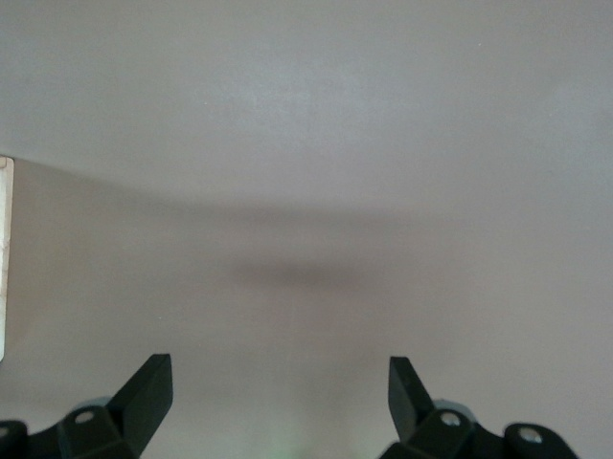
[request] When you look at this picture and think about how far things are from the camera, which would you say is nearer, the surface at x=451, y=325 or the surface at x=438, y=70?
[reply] the surface at x=438, y=70
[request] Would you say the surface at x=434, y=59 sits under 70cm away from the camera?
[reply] yes
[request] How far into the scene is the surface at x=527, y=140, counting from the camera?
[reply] 53.7cm
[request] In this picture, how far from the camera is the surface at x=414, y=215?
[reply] 55.8cm
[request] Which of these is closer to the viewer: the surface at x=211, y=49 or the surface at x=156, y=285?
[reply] the surface at x=211, y=49
